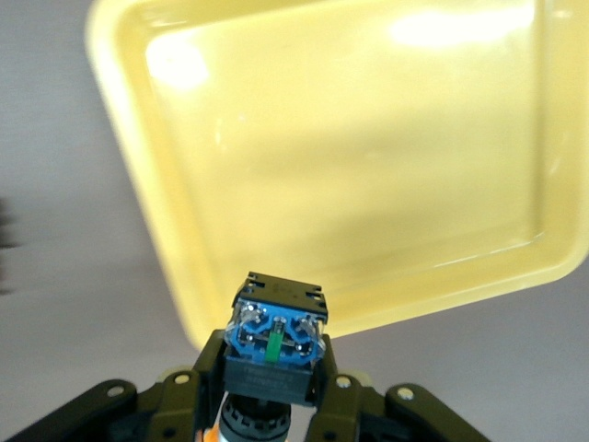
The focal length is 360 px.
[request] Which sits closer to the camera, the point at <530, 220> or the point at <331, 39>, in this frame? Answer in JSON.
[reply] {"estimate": "point at <331, 39>"}
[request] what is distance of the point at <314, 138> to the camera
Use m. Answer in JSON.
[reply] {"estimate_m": 0.27}
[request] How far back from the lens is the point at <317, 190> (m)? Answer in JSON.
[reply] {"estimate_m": 0.28}
